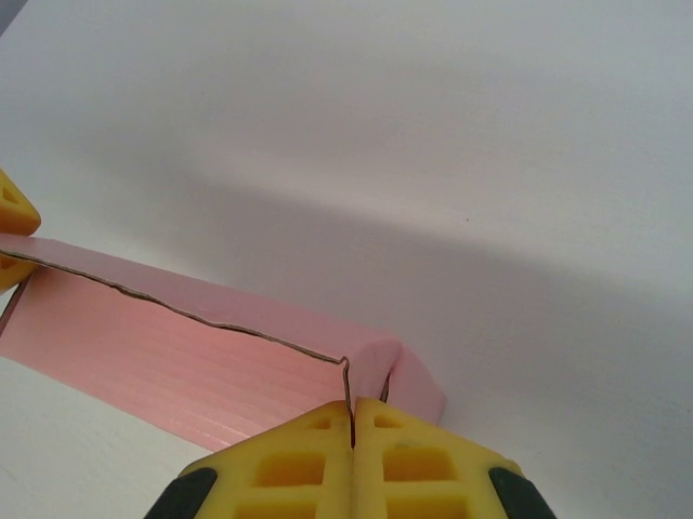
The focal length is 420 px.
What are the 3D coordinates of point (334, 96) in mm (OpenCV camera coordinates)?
(-10, -109, 282)

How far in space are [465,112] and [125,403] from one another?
22.1 centimetres

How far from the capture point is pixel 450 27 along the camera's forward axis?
0.890 ft

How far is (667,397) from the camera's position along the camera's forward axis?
168mm

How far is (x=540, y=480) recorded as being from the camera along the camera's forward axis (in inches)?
6.76

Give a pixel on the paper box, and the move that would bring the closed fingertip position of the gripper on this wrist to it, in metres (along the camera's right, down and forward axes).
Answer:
(162,346), offset (-0.058, -0.009, 0.036)

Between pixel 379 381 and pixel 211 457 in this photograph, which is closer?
pixel 211 457

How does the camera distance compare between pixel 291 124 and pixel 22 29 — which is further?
pixel 22 29

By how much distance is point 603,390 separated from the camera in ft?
0.58

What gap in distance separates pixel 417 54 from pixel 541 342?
0.19 meters

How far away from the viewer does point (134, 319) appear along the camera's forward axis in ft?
0.44

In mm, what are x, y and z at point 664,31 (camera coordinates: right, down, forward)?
(169, -122, 224)

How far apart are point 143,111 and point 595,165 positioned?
32.8cm

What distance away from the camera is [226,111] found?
310 millimetres

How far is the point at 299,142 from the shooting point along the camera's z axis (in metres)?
0.28

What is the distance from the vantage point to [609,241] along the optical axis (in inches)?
7.73

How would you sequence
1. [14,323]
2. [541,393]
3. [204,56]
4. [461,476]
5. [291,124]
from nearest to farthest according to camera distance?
[461,476] < [14,323] < [541,393] < [291,124] < [204,56]
